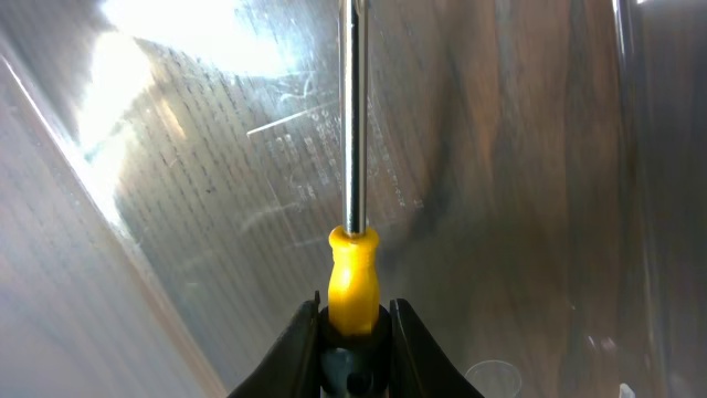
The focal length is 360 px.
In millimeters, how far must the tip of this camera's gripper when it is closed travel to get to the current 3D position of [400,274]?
33

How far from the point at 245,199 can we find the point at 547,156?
93 mm

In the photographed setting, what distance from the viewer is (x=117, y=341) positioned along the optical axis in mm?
147

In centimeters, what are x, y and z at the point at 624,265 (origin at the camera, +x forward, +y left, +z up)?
(11.2, -8.7, -2.2)

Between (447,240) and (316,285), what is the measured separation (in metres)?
0.048

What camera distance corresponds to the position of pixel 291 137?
0.108 m

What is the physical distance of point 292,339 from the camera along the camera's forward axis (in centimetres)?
7.2

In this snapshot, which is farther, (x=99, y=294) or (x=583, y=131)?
(x=99, y=294)

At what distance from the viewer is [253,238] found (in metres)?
0.122

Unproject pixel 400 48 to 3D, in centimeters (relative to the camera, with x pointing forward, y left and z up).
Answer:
(9.5, -1.3, 4.0)

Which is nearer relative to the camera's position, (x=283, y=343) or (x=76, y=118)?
(x=283, y=343)

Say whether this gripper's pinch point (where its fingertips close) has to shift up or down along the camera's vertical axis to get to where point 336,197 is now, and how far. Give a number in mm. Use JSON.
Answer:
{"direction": "up", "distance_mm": 35}

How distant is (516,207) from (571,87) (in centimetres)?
3.6

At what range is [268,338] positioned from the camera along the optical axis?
0.451 feet

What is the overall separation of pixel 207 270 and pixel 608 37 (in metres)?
0.140

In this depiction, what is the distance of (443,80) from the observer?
0.320ft

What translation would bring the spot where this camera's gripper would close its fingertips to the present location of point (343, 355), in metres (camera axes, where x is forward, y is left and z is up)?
(-0.016, 0.001, 0.000)

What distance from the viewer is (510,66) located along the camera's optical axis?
94mm

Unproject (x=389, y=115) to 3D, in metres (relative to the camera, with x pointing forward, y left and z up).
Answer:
(0.102, -0.011, 0.023)

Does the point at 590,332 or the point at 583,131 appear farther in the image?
the point at 590,332

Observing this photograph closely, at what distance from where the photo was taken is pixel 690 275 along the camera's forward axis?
111mm

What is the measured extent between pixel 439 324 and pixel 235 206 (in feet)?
0.268

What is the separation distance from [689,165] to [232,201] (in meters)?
0.135

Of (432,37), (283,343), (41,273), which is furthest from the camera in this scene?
(41,273)

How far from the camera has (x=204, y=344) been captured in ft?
0.466

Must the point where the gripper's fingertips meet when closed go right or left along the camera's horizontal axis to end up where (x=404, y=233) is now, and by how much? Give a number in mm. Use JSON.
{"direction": "right", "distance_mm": 18}

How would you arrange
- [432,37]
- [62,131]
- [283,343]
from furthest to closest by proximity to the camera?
[62,131], [432,37], [283,343]
